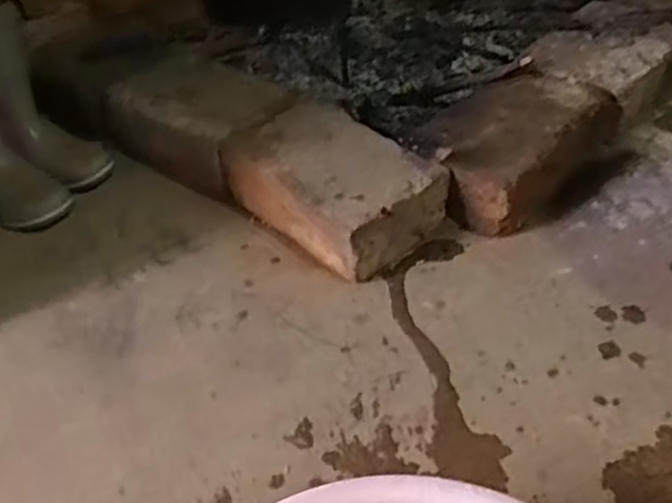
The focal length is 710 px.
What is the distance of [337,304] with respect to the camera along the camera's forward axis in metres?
0.864

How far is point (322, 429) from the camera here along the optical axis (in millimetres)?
717

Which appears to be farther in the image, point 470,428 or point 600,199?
point 600,199

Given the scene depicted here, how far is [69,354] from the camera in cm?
81.5

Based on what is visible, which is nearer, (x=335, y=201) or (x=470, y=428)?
(x=470, y=428)

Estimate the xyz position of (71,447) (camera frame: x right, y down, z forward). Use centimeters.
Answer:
(-26.5, 19.7, 71.4)

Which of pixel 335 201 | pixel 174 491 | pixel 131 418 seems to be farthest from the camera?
pixel 335 201

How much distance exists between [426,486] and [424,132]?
604mm

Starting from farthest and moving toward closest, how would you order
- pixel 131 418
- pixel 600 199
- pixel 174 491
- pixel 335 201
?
pixel 600 199 → pixel 335 201 → pixel 131 418 → pixel 174 491

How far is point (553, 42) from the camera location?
1.149m

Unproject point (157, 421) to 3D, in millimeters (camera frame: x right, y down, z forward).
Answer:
(-184, 175, 735)

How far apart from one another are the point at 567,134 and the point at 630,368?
337 millimetres

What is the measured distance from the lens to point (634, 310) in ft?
2.676

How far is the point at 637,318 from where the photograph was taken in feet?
2.646

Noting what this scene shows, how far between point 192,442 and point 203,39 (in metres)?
0.804

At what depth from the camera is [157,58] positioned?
119.8cm

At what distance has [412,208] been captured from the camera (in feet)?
2.950

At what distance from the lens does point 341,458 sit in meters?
0.689

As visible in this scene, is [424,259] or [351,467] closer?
[351,467]

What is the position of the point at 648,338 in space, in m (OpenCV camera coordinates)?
(0.342, 0.096, 0.782)

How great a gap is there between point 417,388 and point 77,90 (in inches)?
27.96

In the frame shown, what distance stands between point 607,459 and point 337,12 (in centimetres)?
120.7

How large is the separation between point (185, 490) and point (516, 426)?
1.069 feet
